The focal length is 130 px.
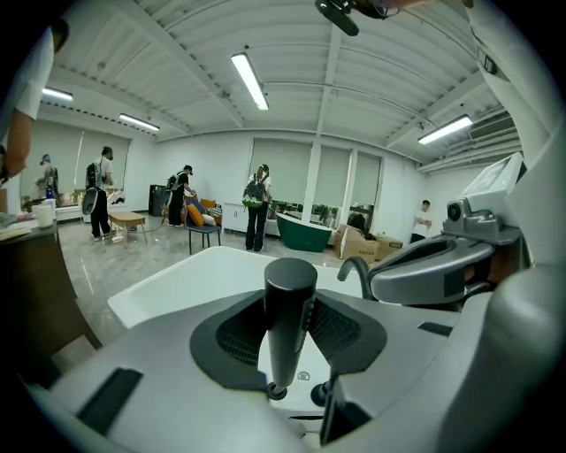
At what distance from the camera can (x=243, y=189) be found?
3.260 meters

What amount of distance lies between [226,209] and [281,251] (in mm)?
1552

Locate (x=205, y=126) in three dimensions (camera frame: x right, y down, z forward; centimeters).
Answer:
(-219.3, -278.0, 289.5)

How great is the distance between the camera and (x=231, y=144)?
311.9 centimetres

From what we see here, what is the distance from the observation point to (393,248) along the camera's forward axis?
243.6cm

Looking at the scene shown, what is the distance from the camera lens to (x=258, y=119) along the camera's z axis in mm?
2698

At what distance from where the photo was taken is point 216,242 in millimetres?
2321

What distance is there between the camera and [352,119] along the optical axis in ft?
6.968

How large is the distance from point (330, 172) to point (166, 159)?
16.956 feet

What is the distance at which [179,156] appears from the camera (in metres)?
3.291

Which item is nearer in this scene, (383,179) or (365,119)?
(365,119)

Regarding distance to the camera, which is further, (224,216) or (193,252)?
(224,216)

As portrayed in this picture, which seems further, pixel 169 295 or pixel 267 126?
pixel 267 126

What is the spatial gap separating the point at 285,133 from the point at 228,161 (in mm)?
1633

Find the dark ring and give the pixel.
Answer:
(276, 390)

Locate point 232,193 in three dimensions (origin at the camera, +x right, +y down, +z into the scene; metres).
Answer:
(-1.363, -0.848, 3.304)

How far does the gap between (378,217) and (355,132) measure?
6.994ft

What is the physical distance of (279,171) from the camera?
321.9 cm
